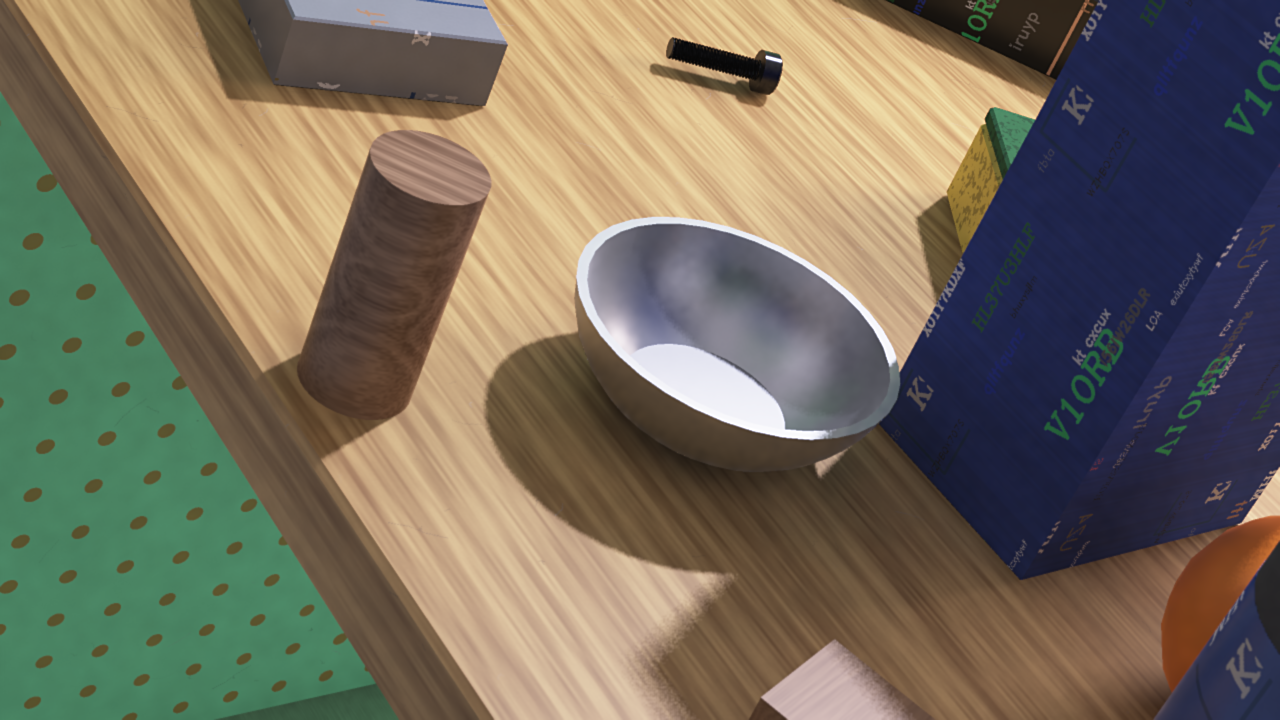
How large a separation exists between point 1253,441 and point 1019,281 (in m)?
0.10

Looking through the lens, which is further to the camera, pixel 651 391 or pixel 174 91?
pixel 174 91

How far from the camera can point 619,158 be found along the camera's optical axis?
72.5cm

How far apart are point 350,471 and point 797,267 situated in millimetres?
159

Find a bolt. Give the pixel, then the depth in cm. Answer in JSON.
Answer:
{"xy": [731, 63], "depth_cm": 78.6}

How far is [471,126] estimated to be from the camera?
70.8cm

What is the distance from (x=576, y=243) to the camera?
0.68m

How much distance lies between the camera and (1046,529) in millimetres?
610

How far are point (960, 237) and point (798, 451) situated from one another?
0.20m

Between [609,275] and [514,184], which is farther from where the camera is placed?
[514,184]

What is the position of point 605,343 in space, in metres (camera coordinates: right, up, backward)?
(-0.009, 0.004, -0.582)

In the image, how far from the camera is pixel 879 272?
0.73 meters

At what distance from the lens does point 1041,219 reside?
0.60 m

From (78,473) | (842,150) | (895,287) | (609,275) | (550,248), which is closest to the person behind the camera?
(609,275)

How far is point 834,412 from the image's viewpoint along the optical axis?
0.63 metres

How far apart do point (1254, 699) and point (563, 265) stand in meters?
0.29

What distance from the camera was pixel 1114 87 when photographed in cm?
57.5

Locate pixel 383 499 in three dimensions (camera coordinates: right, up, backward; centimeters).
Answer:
(-6.4, -3.5, -55.2)
